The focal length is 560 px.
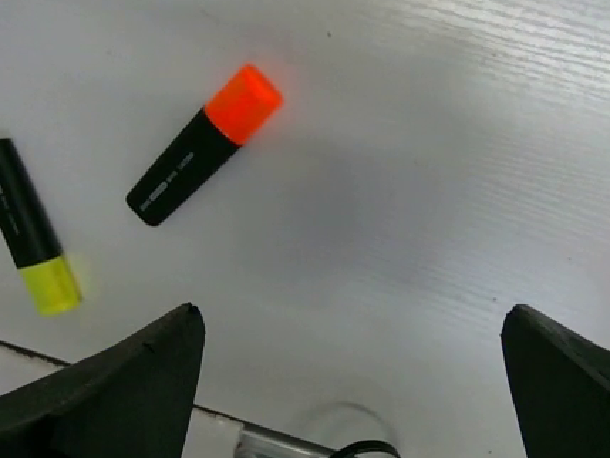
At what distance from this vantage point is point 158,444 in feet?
0.383

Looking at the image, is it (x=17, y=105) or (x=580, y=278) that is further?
(x=17, y=105)

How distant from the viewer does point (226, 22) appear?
0.284m

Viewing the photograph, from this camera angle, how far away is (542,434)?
0.113 m

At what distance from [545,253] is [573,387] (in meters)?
0.199

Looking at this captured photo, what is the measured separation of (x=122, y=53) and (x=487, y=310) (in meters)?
0.236

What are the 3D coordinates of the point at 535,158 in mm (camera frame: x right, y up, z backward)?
(114, 35, -266)

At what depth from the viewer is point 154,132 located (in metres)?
0.311

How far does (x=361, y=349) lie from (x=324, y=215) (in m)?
0.082

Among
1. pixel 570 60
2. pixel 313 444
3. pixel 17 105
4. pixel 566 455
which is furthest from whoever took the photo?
pixel 313 444

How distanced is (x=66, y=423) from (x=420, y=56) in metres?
0.233

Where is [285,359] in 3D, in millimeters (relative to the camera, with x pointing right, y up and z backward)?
(-11, -77, -335)

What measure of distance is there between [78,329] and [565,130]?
1.005ft

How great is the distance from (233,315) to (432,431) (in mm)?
137

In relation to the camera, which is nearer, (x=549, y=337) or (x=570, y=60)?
(x=549, y=337)

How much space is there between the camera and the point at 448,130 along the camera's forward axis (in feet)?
0.895

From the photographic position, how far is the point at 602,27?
0.795ft

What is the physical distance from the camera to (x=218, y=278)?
0.329m

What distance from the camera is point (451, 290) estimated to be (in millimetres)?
297

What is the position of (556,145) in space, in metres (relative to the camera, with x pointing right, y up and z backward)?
(0.123, 0.041, -0.262)

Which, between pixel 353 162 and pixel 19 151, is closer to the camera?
pixel 353 162

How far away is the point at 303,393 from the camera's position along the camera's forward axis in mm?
339

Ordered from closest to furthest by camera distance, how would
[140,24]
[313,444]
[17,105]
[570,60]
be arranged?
1. [570,60]
2. [140,24]
3. [17,105]
4. [313,444]
